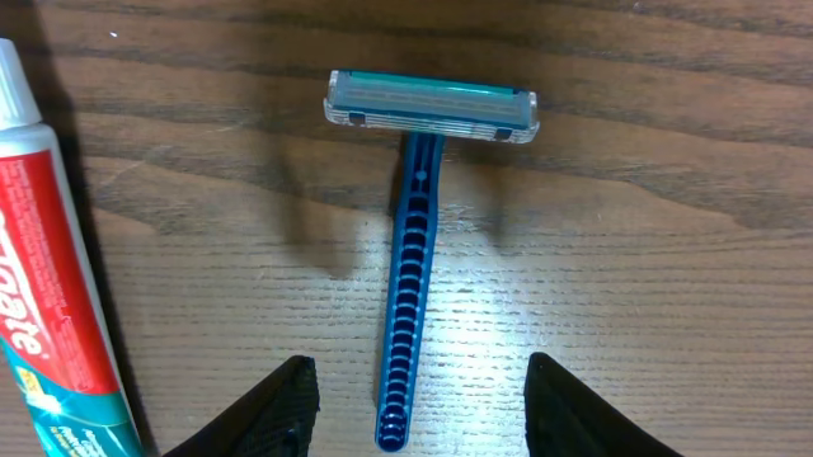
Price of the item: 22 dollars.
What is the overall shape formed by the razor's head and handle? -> The head and handle together form a T shape.
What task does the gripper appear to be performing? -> Possibly approaching the razor to grasp it.
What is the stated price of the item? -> The stated price of the item is 22 dollars.
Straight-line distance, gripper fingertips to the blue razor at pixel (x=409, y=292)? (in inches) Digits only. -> 0.9
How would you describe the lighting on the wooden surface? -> The lighting is uneven, with a bright reflection near the lower center and soft shadows elsewhere.
